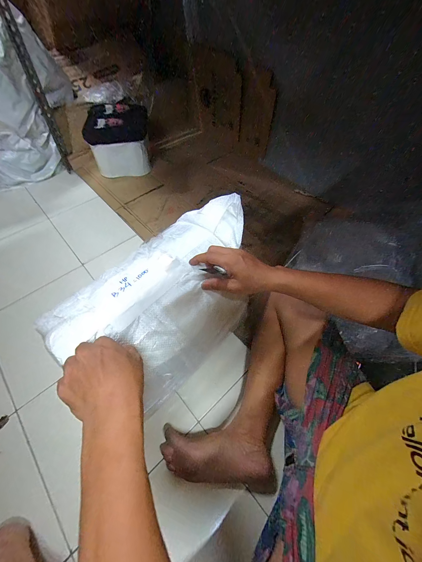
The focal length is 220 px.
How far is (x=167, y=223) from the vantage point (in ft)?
2.71

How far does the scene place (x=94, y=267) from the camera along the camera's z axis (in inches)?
28.99

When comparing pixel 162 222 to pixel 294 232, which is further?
pixel 162 222

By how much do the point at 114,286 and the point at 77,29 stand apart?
1327 mm

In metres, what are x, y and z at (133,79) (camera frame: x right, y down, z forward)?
(-0.374, -0.980, 1.067)

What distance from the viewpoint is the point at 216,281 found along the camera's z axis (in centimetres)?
38.6

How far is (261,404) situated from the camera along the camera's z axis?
47.8 cm

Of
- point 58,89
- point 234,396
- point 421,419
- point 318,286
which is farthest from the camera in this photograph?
point 58,89

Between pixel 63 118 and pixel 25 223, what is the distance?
0.50 metres

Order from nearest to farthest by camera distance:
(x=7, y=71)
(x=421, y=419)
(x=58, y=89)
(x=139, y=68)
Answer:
(x=421, y=419)
(x=7, y=71)
(x=58, y=89)
(x=139, y=68)

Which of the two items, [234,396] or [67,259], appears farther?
[67,259]

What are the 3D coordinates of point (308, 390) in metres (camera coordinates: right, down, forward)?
(0.192, 0.217, 0.437)

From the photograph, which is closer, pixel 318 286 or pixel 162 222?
pixel 318 286

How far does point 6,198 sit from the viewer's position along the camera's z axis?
93.8 centimetres

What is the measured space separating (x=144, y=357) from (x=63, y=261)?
2.032 feet

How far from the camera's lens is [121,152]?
3.070 ft

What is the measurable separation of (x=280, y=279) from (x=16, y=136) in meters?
1.14

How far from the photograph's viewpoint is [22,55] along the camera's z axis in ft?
2.51

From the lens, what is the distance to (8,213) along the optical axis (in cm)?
89.5

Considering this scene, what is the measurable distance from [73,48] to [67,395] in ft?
5.05

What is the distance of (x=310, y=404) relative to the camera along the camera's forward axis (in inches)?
16.62

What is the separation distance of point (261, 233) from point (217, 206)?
36.8 centimetres

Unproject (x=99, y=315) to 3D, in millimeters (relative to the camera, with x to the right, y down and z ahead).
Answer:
(-172, 54, 341)
